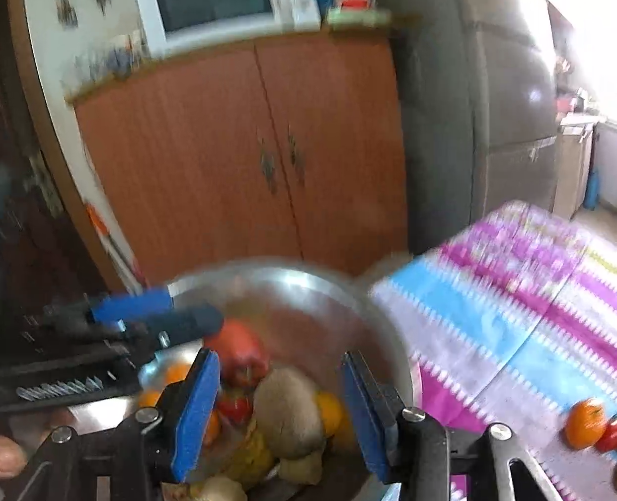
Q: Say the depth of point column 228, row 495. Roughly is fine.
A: That's 0.15 meters.
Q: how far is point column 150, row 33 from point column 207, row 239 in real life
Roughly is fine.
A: About 0.52 meters apart.
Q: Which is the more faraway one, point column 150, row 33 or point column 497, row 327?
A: Point column 150, row 33 is deeper.
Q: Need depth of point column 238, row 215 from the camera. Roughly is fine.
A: 0.72 meters from the camera.
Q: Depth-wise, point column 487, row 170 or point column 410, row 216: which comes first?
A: Point column 487, row 170 is the nearer one.
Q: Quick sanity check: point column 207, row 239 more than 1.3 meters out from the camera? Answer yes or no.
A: No
